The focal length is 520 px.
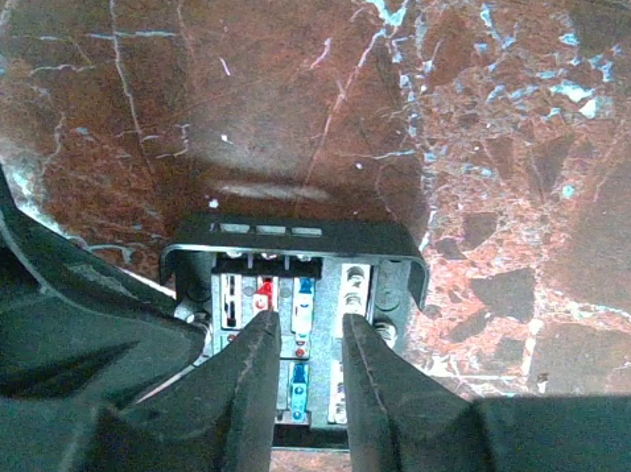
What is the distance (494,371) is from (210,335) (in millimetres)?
123

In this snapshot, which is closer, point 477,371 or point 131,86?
point 131,86

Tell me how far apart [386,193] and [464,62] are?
0.168ft

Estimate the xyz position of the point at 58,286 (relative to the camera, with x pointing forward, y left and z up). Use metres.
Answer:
(0.105, 0.053, -0.010)

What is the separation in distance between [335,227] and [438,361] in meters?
0.081

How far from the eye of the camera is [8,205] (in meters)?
0.085

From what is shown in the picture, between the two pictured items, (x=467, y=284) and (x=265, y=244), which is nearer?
(x=265, y=244)

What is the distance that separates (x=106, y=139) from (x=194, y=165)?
3.2 centimetres

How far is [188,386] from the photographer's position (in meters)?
0.086

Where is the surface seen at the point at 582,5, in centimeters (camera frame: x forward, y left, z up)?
(17.0, -8.6, 7.4)

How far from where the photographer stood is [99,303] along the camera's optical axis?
4.81 inches

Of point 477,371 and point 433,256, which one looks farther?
point 477,371

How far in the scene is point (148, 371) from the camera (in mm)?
159

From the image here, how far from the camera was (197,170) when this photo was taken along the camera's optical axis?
187mm

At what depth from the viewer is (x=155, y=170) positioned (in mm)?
187

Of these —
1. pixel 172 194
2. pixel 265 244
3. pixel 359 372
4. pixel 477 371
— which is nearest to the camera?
pixel 359 372

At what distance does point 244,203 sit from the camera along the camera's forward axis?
0.193 metres

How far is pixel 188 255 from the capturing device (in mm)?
178

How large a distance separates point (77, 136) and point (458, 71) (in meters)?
0.133

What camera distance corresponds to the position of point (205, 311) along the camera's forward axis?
19.0 cm

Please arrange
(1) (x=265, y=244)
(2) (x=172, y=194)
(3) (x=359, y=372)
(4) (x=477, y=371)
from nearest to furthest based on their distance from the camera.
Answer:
(3) (x=359, y=372), (1) (x=265, y=244), (2) (x=172, y=194), (4) (x=477, y=371)

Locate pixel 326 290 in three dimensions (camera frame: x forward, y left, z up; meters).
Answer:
(0.179, -0.004, -0.019)

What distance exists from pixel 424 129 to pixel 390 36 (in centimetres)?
3.3
